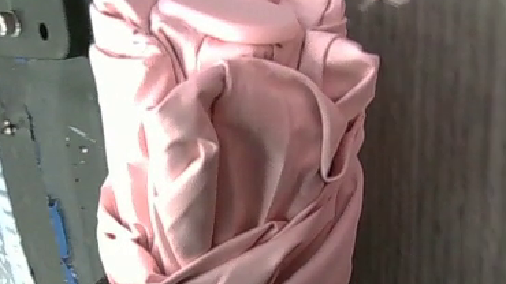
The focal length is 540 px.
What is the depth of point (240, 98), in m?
0.078
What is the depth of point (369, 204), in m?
0.130
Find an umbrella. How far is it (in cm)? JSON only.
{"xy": [224, 144], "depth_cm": 8.1}
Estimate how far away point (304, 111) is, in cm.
8.1
